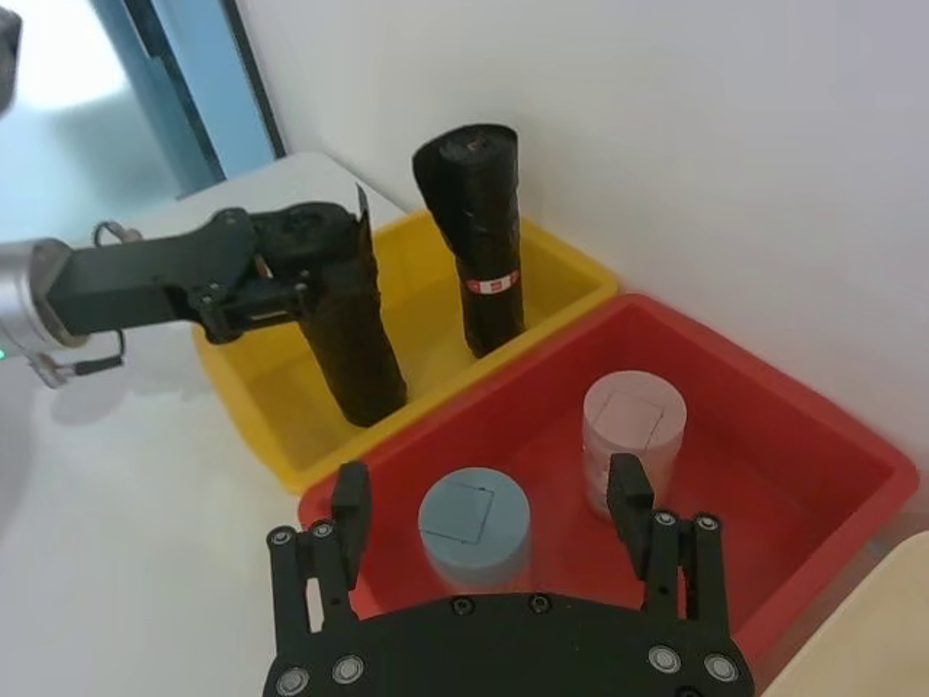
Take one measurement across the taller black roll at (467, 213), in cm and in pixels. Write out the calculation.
Actual size ≈ 15.3 cm
Edges: (464, 127), (472, 350)
Apparent size = √((472 − 464)² + (350 − 127)²) = 223 px
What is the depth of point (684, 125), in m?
0.284
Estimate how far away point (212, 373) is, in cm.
34.8
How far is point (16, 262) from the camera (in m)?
0.265
